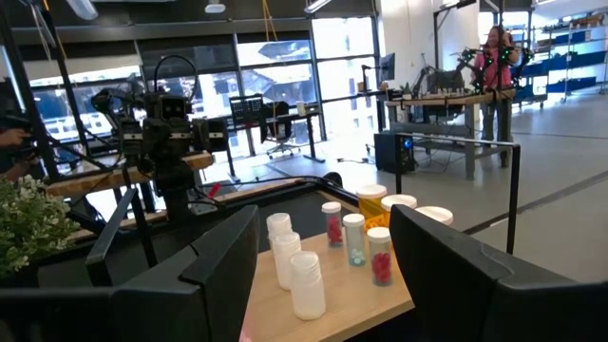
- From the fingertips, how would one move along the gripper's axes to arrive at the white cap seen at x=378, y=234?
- 7.7 centimeters to the right; 13.5 centimeters down; 21.1 centimeters forward
